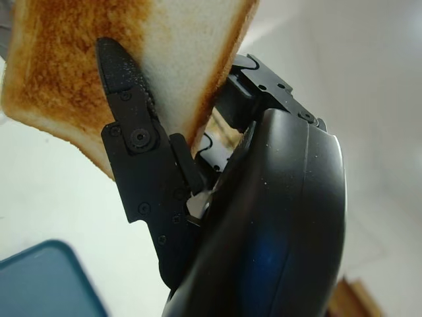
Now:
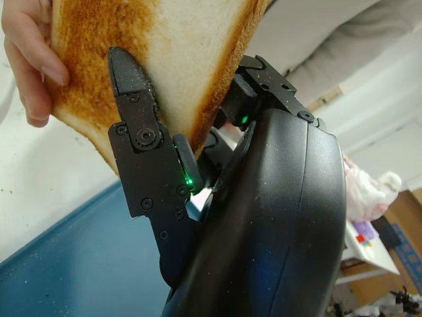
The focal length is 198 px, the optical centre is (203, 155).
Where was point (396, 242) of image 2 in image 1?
out of view
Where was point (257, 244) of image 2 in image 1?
on the gripper
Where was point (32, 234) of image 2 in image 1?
out of view
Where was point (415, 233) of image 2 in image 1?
out of view
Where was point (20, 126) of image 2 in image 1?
out of view
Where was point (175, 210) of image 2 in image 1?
on the gripper
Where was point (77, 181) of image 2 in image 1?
out of view
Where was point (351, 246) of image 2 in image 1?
out of view
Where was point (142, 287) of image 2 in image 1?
out of view
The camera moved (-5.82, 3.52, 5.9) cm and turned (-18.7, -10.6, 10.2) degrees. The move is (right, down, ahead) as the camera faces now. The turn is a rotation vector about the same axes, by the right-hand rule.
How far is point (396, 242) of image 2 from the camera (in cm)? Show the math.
In image 1: out of view, so can't triangulate
Depth ≈ 226.6 cm
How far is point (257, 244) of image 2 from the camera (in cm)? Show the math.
In image 1: it moves with the camera, so can't triangulate
Depth ≈ 5.2 cm
